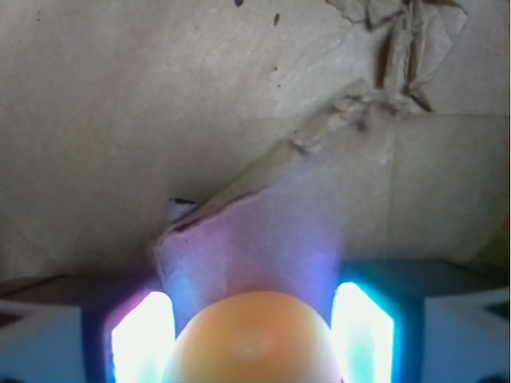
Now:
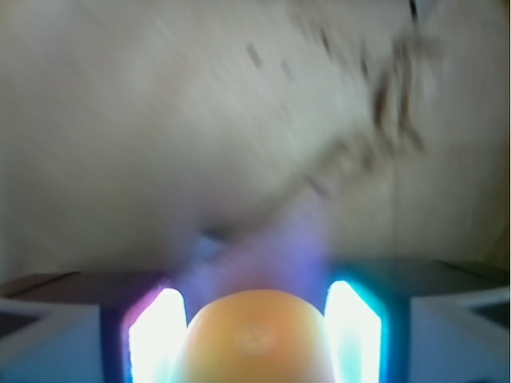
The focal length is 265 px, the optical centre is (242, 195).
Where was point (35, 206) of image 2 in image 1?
out of view
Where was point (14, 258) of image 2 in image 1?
out of view
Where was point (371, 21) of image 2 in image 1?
out of view
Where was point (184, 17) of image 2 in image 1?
out of view
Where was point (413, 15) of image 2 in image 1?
out of view
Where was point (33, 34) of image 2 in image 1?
out of view
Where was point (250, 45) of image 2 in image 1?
out of view
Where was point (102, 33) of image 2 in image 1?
out of view
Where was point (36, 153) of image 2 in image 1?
out of view
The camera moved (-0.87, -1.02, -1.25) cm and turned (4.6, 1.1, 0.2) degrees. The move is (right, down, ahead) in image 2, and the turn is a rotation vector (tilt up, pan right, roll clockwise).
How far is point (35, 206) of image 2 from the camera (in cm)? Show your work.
Match in image 1: out of view, so can't triangulate
Depth ≈ 6.8 cm
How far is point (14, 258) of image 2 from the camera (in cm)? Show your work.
Match in image 1: out of view, so can't triangulate
Depth ≈ 6.9 cm
